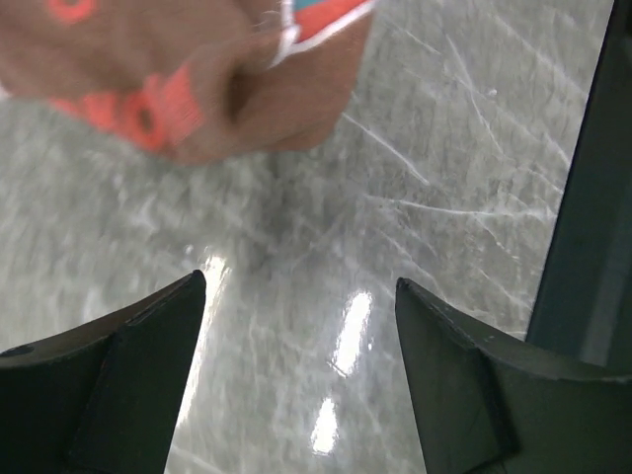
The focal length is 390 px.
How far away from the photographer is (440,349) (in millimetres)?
96

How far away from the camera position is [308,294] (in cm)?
27.3

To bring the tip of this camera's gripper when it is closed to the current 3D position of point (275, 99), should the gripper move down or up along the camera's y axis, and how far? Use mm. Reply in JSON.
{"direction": "up", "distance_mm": 102}

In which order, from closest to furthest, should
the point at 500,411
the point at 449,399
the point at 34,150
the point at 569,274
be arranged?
the point at 500,411
the point at 449,399
the point at 34,150
the point at 569,274

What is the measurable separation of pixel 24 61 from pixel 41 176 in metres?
0.071

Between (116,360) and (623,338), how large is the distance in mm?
351

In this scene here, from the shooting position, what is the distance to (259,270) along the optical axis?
10.59 inches

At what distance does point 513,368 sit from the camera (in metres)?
0.067

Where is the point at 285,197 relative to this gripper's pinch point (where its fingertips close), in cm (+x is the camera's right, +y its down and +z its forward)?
(-1.4, -4.7, 12.0)

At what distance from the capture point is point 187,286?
5.12 inches

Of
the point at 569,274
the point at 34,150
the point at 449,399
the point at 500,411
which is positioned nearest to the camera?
the point at 500,411

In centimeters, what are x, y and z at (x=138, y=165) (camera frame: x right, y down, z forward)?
(-11.9, -5.0, 25.9)

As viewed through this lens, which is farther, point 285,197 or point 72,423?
point 285,197

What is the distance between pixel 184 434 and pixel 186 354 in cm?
17.4

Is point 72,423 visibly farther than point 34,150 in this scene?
No

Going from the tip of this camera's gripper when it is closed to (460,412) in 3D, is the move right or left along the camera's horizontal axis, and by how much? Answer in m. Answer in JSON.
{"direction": "right", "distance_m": 0.037}

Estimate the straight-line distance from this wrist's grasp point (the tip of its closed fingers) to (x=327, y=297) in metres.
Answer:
0.128

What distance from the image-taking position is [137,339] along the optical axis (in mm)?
94

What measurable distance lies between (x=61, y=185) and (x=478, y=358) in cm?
27.6

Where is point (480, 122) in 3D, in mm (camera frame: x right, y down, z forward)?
(121, -85, 281)

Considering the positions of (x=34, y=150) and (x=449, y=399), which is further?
(x=34, y=150)

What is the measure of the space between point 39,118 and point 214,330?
0.183 metres

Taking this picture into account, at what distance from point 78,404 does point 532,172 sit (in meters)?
0.309

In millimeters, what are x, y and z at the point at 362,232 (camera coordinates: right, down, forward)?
(34, -5, 275)

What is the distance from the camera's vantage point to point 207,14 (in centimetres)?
24.6

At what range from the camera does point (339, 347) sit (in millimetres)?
276

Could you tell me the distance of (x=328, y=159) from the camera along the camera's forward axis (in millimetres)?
271
